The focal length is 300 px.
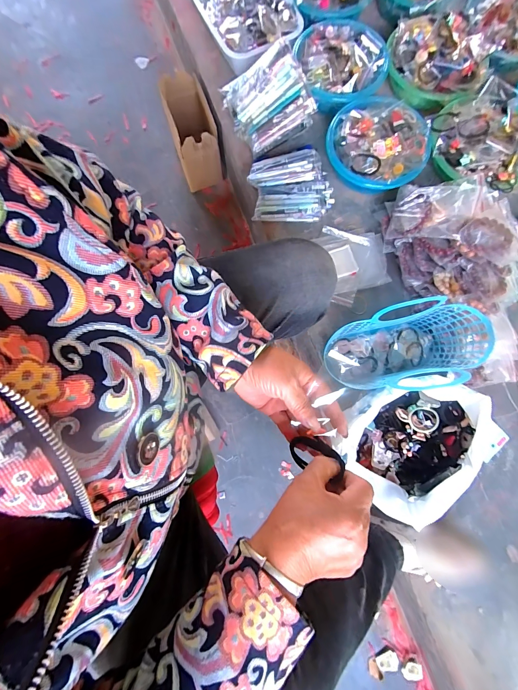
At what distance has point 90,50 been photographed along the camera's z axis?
1077 millimetres

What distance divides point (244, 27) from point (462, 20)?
0.49 m

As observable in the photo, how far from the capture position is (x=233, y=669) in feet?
0.70

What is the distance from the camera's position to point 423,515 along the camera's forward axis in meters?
0.52

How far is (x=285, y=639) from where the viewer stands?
235 mm

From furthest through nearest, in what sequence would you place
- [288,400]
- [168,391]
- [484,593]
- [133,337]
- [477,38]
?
[477,38], [484,593], [288,400], [168,391], [133,337]

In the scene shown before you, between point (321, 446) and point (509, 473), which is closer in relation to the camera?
point (321, 446)

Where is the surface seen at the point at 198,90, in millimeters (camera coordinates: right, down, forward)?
(-166, -694, 810)

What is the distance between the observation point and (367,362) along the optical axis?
2.041 ft

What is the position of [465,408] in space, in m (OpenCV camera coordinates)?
(0.372, 0.115, 0.536)

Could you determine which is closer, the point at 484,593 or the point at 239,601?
the point at 239,601

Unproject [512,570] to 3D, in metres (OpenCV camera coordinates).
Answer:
(0.517, 0.459, 0.606)

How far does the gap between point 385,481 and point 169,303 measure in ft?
1.69

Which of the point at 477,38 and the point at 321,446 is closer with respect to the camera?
the point at 321,446

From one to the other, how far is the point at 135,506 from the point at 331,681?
330 millimetres

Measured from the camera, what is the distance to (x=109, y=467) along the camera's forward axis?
192 millimetres

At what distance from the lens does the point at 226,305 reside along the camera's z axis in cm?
31.4

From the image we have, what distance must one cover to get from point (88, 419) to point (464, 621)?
2.673ft

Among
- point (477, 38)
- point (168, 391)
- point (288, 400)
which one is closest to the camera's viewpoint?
point (168, 391)

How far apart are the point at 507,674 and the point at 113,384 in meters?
0.92

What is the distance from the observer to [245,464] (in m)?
0.80

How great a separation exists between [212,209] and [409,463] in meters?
0.86

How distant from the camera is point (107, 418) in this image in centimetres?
19.5
